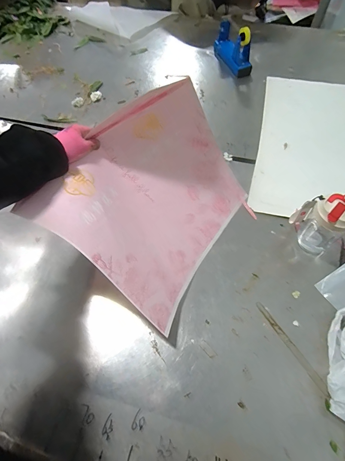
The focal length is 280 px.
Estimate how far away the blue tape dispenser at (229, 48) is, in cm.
102.1
